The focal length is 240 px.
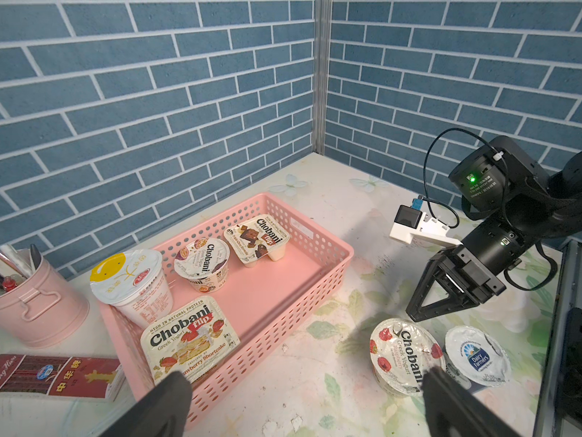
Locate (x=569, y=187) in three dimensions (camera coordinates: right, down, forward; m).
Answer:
(0.290, -0.030, 0.239)

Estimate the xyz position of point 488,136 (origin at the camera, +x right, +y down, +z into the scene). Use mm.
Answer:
(455, -174, 546)

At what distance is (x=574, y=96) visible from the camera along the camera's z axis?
0.434 metres

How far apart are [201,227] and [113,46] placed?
30.9 centimetres

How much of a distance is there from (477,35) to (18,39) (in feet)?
2.524

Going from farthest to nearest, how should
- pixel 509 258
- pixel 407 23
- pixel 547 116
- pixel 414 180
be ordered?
pixel 414 180, pixel 407 23, pixel 547 116, pixel 509 258

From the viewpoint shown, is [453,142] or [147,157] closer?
[147,157]

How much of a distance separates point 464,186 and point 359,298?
237 millimetres

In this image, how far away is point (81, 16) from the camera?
40.2 cm

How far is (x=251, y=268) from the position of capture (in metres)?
0.484

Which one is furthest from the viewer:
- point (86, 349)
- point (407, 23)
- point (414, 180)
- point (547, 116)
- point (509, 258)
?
point (414, 180)

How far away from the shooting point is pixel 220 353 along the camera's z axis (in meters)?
0.327

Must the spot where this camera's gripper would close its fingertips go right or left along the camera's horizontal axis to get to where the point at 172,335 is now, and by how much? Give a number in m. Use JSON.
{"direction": "left", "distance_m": 0.172}

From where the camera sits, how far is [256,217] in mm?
524

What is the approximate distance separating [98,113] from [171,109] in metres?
0.123

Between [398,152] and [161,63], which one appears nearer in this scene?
[161,63]

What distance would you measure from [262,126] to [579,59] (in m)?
0.655

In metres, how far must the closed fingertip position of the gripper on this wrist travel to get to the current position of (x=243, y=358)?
0.250

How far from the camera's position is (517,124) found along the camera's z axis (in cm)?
50.2

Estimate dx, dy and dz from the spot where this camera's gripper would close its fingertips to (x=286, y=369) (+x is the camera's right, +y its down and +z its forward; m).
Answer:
(-0.012, 0.151, 0.255)

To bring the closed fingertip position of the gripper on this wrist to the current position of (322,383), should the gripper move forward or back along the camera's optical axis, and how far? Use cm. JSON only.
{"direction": "forward", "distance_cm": 23.9}

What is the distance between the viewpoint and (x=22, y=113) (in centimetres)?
39.9

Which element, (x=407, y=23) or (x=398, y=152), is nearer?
(x=407, y=23)

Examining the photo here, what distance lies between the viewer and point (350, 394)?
318mm

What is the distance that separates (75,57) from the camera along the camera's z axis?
1.360ft

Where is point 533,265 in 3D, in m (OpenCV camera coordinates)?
(0.502, 0.090, 0.469)

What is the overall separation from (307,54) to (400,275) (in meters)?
0.628
